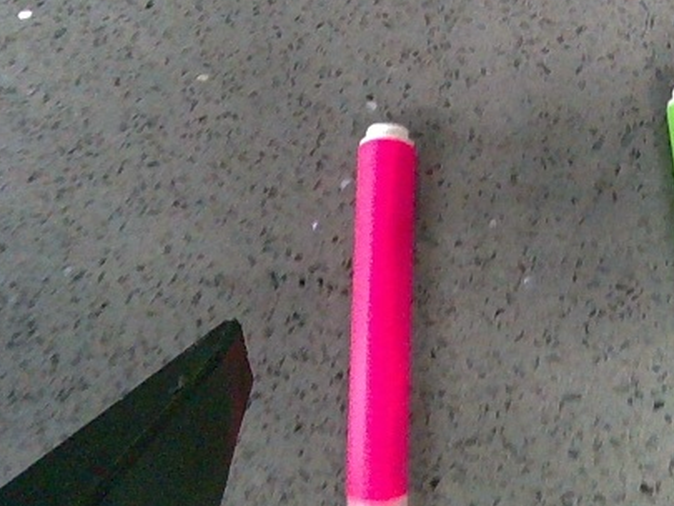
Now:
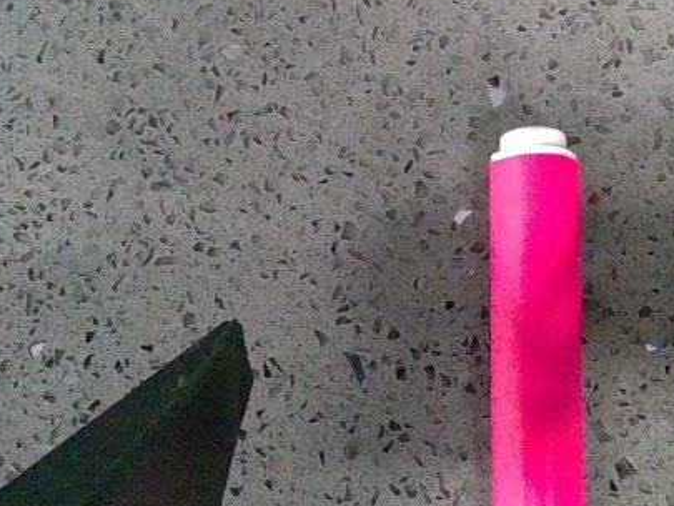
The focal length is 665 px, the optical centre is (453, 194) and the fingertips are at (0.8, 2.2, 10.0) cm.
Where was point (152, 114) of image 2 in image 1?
[149, 118]
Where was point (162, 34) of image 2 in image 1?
[158, 66]
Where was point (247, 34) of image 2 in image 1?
[213, 67]
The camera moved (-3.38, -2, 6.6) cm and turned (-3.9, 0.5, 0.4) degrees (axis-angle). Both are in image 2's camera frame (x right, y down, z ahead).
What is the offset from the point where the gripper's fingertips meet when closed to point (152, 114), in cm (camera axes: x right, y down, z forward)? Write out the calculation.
In image 1: (149, 118)
Lens distortion: small
Without the rotation = (149, 118) rotated by (3.9, -0.5, -0.4) degrees = (138, 73)
Parallax in y = 73 - 114 = -41 px
Pixels from centre = 73 - 194 = -121 px
Depth = (focal length × move down - pixels from centre × move ahead) / parallax = (665 × (-2) - (-121) × 6.6) / (-41) = (-1330 - (-798.6)) / (-41) = -531.4 / (-41) = 13.0 cm
Right of the camera = (x - centre x) × depth / focal length = (152 - 453) × 13.0 / 665 = -5.9 cm
Down from the camera = (y - centre y) × depth / focal length = (114 - 194) × 13.0 / 665 = -1.6 cm
From the fingertips = (right, down, depth) - fingertips = (-5.9, -1.6, 13.0) - (0.8, 2.2, 10.0) = (-6.7, -3.8, 3.0) cm
Would the fingertips close on that exact spot? no
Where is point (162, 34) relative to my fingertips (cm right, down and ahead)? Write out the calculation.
In image 1: (158, 66)
Lens distortion: small
Without the rotation = (158, 66) rotated by (3.9, -0.5, -0.4) degrees = (145, 20)
Parallax in x = 145 - 162 = -17 px
Pixels from centre = 145 - 453 = -308 px
Depth = (focal length × move right - pixels from centre × move ahead) / parallax = (665 × (-3.38) - (-308) × 6.6) / (-17) = (-2247.7 - (-2032.8)) / (-17) = -214.9 / (-17) = 12.6 cm
Right of the camera = (x - centre x) × depth / focal length = (162 - 453) × 12.6 / 665 = -5.5 cm
Down from the camera = (y - centre y) × depth / focal length = (34 - 194) × 12.6 / 665 = -3.0 cm
From the fingertips = (right, down, depth) - fingertips = (-5.5, -3.0, 12.6) - (0.8, 2.2, 10.0) = (-6.3, -5.2, 2.6) cm
Would the fingertips close on that exact spot? no
